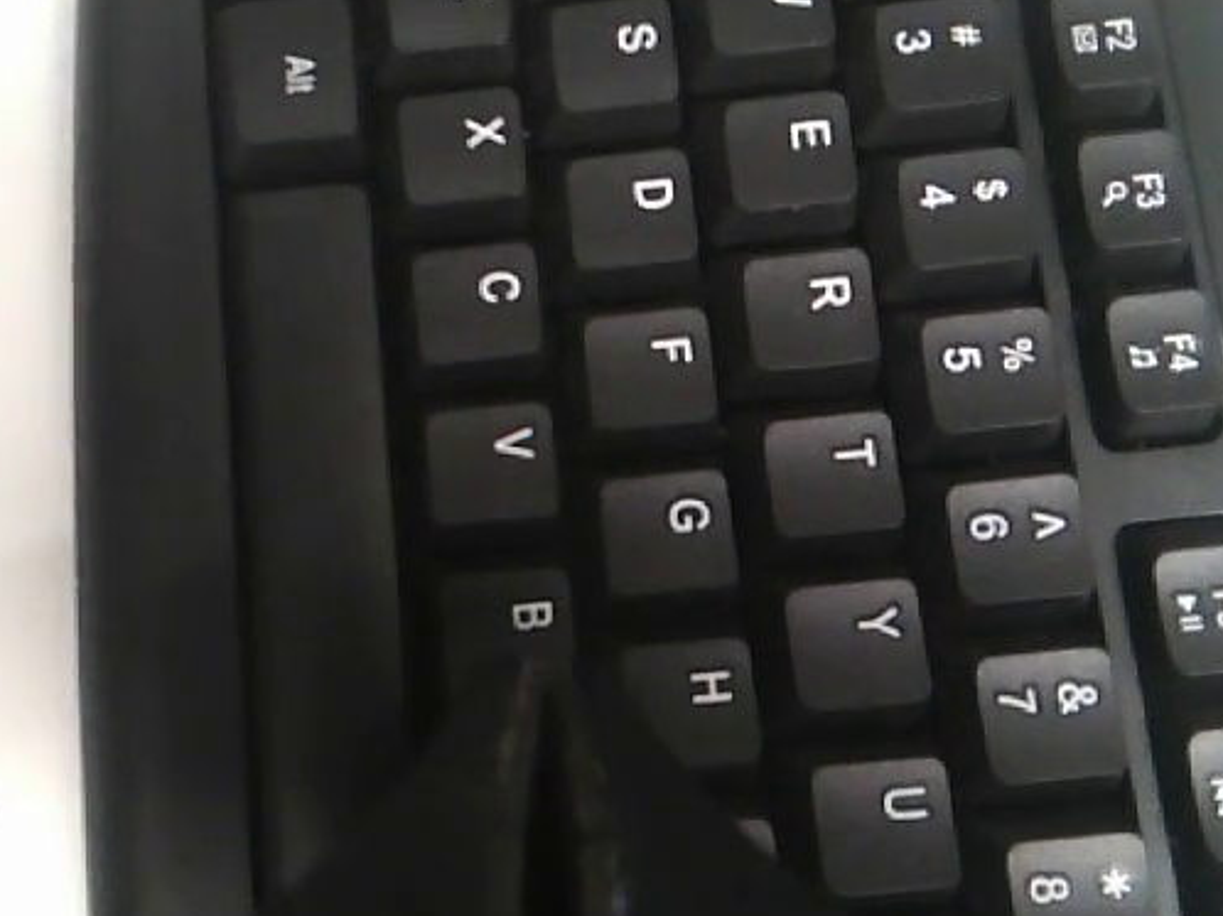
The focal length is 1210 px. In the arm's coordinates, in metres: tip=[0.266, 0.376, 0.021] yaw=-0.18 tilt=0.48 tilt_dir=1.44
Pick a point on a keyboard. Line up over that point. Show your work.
Keyboard: at (769, 327)
Spot straight below the gripper: (545, 796)
Offset right in the image ~ 0.024 m
Offset up in the image ~ 0.052 m
Image right, in the arm's axes = (cos(yaw), sin(yaw)) = (cos(-0.18), sin(-0.18)) = (0.984, -0.179)
Image up, in the arm's axes = (-sin(yaw), cos(yaw)) = (0.179, 0.984)
Move = offset right * image right + offset up * image up = 0.024 * (0.984, -0.179) + 0.052 * (0.179, 0.984) = (0.033, 0.047) m
New position = tip + move = (0.266, 0.376) + (0.033, 0.047) = (0.299, 0.423) m
Length of the move = sqrt(0.033**2 + 0.047**2) = 0.057 m
Lined up before the move (within 0.02 m)? 0.057 >= 0.02, so no
